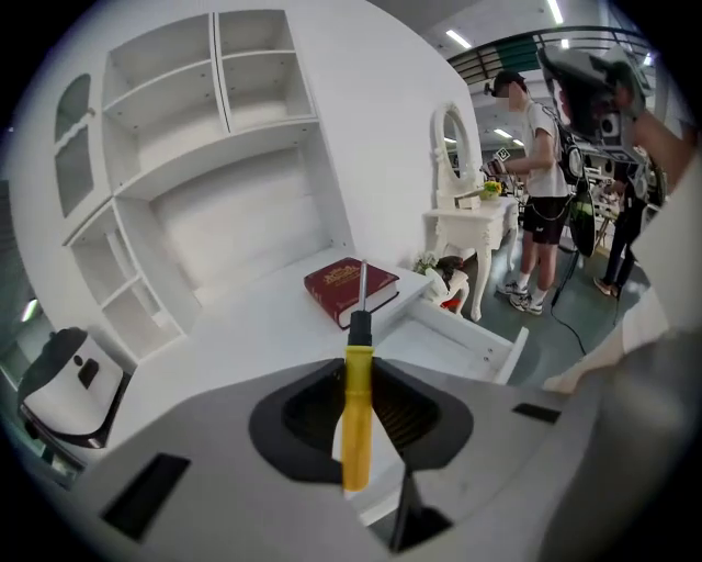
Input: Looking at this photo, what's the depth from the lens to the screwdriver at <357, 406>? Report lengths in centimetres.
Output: It's 8.9 centimetres away.
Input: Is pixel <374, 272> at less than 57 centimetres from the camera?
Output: Yes.
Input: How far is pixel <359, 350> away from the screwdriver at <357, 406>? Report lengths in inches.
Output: That's roughly 1.4 inches.
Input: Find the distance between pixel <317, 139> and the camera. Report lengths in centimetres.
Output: It's 48.2 centimetres away.
